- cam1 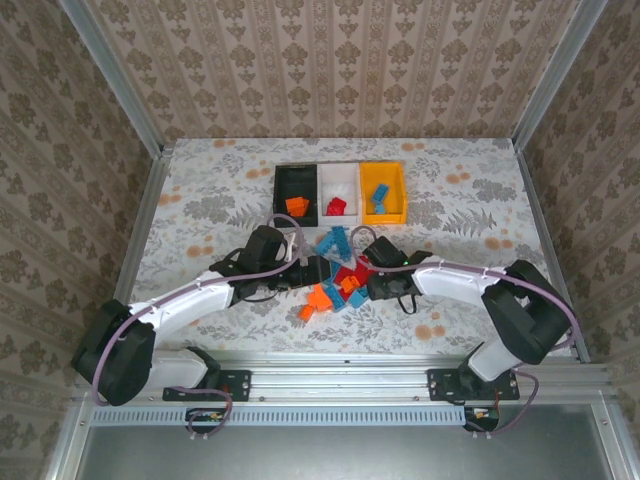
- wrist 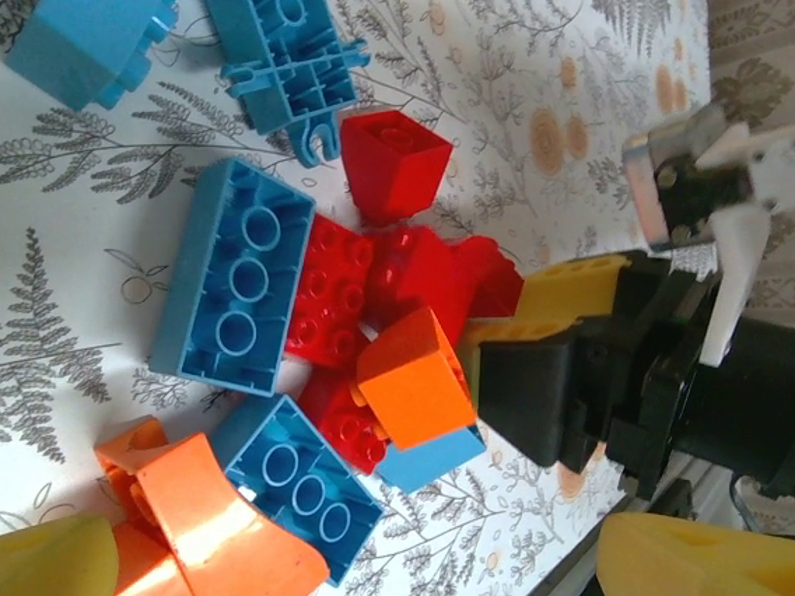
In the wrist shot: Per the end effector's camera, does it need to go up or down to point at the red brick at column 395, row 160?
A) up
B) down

A

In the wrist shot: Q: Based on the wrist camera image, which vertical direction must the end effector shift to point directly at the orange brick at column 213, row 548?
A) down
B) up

A

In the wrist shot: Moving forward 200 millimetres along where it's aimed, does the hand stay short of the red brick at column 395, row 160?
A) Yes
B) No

B

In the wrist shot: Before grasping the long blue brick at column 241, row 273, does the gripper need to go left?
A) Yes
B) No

A

